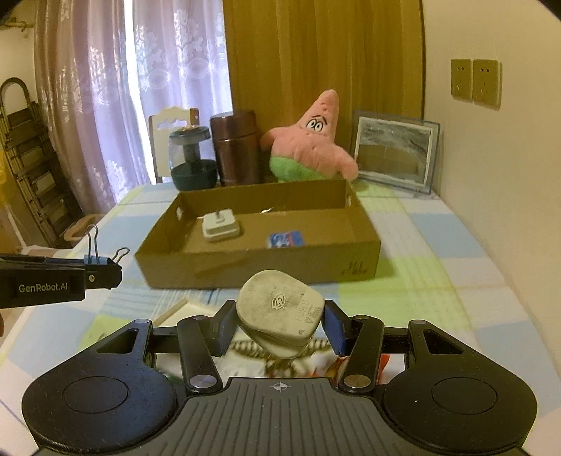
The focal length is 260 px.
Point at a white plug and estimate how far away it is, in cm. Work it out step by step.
Pixel: (279, 312)
Endpoints: (239, 292), (313, 334)
Apparent span = √((313 − 239)² + (334 − 292)²) = 85 px
Physical span ≈ 4.3 cm
Distance from the camera = focal length × physical span / apparent span = 260 × 4.3 / 85 = 13.2 cm
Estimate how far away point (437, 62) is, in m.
0.429
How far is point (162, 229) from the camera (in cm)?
41.2
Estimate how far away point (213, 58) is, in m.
1.202
